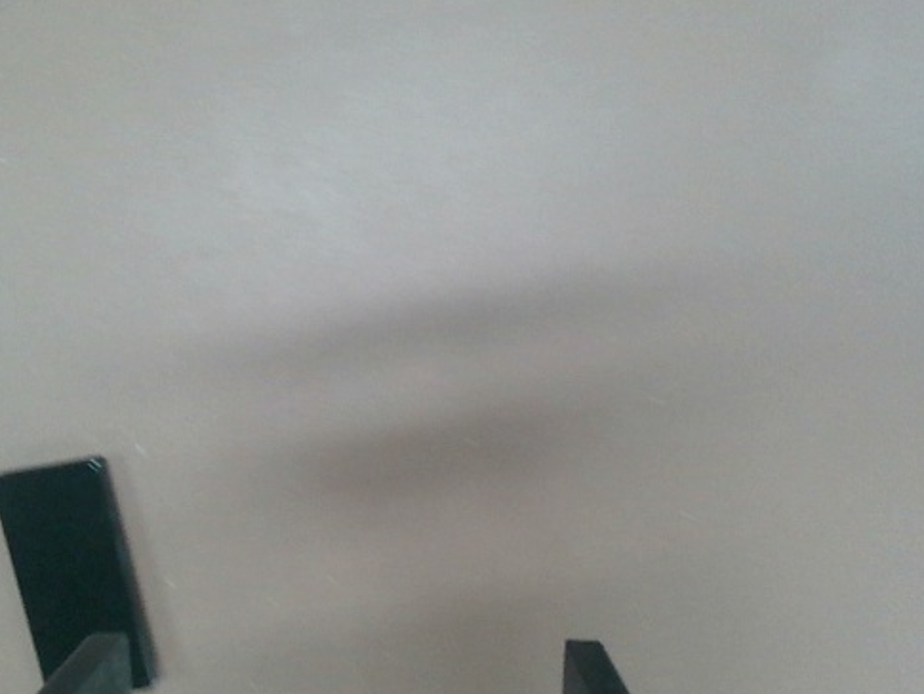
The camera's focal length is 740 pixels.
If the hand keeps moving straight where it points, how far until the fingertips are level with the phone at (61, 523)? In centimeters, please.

around 29.7 centimeters

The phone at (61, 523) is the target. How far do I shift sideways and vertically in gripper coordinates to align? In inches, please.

left: 8.0 inches, down: 2.4 inches

